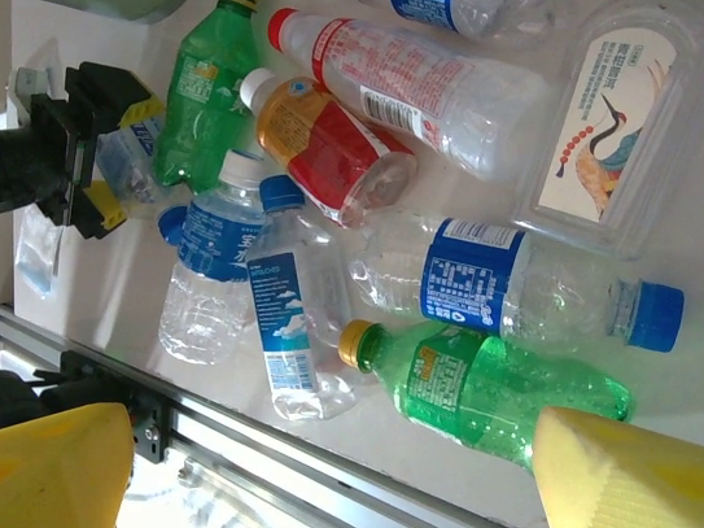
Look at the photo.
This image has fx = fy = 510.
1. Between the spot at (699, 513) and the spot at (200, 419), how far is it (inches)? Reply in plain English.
I get 18.1 in.
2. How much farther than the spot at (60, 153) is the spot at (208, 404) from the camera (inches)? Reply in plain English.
Something like 3.8 in.
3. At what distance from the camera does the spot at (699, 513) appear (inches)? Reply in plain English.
Its depth is about 2.5 in.
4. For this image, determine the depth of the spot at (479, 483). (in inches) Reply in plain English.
It's 12.6 in away.
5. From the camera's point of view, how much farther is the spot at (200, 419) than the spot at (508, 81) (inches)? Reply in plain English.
9.2 in.
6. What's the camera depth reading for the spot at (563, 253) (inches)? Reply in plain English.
The spot at (563, 253) sits about 9.3 in away.
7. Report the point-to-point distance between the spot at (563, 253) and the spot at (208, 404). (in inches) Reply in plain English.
Somewhere around 13.7 in.
